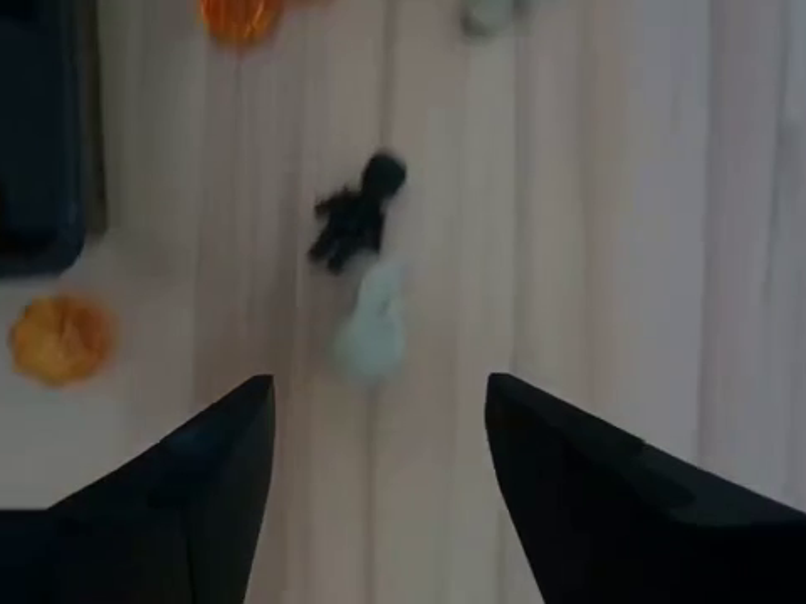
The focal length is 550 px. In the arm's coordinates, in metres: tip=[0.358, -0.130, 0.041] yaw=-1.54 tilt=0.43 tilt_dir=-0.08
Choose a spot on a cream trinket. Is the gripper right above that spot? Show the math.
Cream trinket: at (370, 329)
Where the gripper would land: (354, 382)
Offset right in the image ≈ 0.003 m
Offset up in the image ≈ 0.016 m
Image right, in the arm's axes = (cos(yaw), sin(yaw)) = (cos(-1.54), sin(-1.54)) = (0.031, -1.000)
Image up, in the arm's axes = (-sin(yaw), cos(yaw)) = (1.000, 0.031)
Move = offset right × image right + offset up × image up = 0.003 × (0.031, -1.000) + 0.016 × (1.000, 0.031) = (0.016, -0.003) m
New position = tip + move = (0.358, -0.130) + (0.016, -0.003) = (0.374, -0.133) m
Length of the move = √(0.016² + (-0.003)²) = 0.016 m
Lined up (within 0.02 m)? 0.016 < 0.02, so yes
